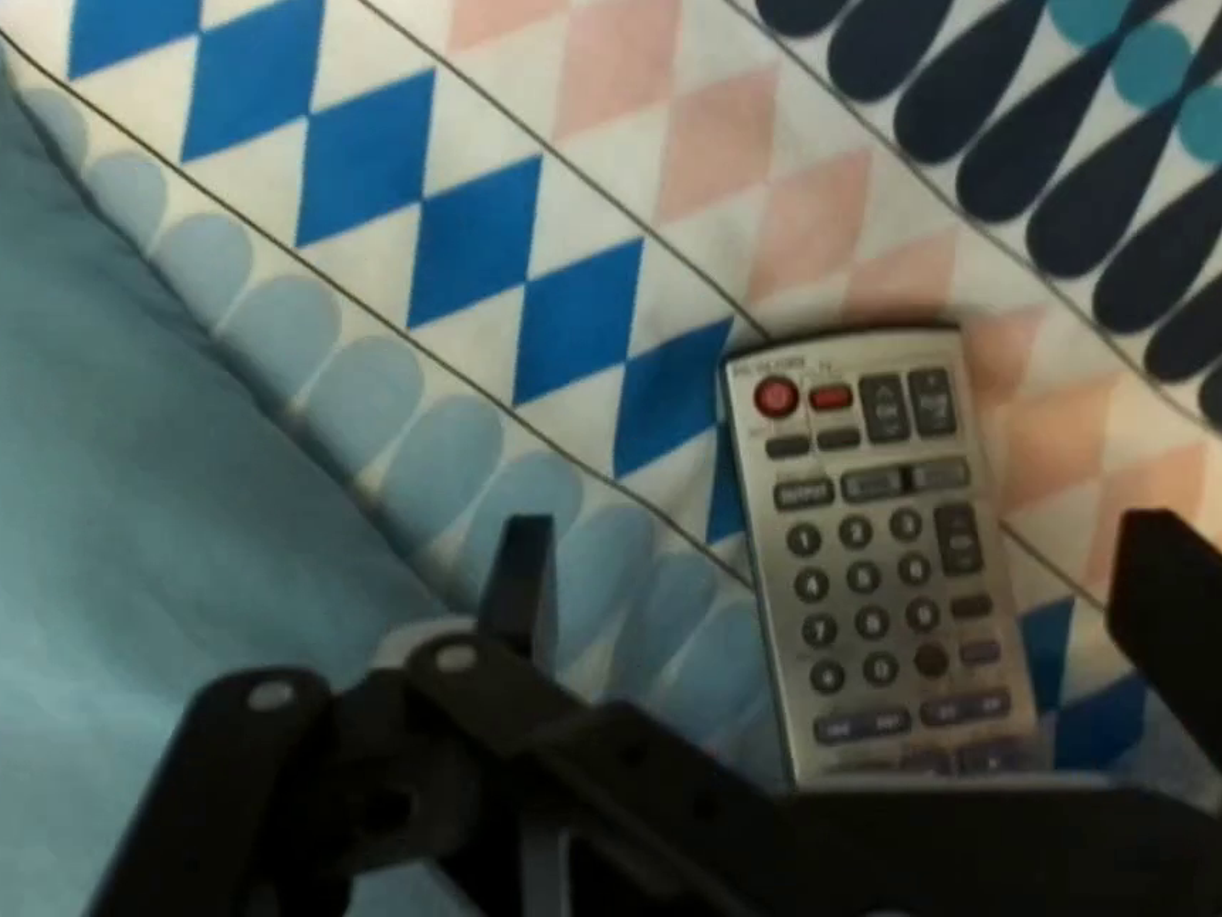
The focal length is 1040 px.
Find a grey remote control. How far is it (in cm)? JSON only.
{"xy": [865, 562], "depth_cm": 20.4}
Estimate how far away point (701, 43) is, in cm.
20.1
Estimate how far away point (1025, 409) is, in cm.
21.9
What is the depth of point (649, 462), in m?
0.210
